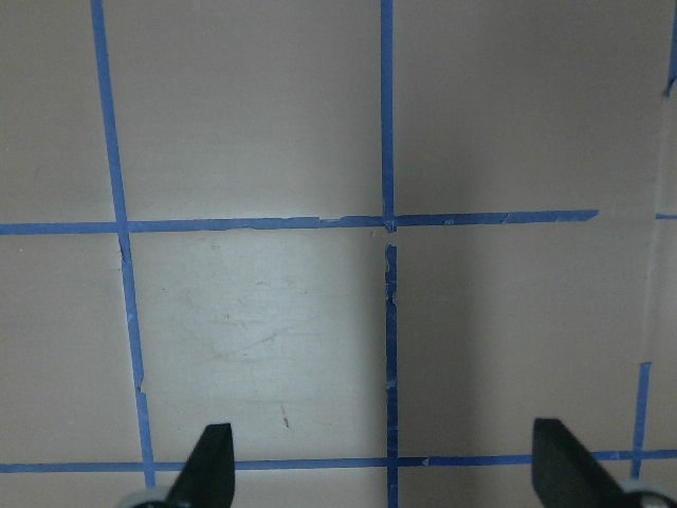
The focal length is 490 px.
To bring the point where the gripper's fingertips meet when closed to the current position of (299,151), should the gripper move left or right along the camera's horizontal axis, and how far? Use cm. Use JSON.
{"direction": "left", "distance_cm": 4.8}

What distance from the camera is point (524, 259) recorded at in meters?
0.445

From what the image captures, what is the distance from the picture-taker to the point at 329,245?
44.3 centimetres

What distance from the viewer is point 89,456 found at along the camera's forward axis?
1.586ft

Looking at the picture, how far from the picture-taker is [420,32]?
1.339 ft

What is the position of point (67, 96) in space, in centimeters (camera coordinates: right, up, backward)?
(-23.4, 13.6, -41.8)

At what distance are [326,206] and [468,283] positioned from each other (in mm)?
147

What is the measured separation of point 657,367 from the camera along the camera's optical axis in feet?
1.528

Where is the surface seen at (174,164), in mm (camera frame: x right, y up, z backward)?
(-146, 80, -429)

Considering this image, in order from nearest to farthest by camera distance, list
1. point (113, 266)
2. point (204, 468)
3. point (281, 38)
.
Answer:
point (204, 468)
point (281, 38)
point (113, 266)

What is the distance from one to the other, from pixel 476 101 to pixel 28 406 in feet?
1.659

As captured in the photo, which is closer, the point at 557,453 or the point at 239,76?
the point at 557,453

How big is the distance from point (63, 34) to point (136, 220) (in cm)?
16.4

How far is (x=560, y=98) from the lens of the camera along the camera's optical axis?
41.8 cm

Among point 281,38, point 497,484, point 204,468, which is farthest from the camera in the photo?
point 497,484

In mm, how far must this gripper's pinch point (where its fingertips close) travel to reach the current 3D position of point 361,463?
356

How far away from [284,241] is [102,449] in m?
0.277

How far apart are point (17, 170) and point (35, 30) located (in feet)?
0.393

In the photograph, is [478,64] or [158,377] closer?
[478,64]

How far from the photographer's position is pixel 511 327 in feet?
1.501

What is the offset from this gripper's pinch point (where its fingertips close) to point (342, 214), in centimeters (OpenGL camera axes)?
(-1.2, 9.5, -27.7)

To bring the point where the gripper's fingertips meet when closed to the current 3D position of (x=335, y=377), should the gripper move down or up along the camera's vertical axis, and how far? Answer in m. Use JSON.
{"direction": "down", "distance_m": 0.058}

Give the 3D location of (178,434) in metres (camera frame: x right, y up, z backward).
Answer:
(-0.159, -0.174, -0.479)

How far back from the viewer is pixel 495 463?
19.08 inches

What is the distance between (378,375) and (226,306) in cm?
15.6

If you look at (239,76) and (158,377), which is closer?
(239,76)

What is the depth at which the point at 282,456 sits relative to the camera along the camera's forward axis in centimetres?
48.3
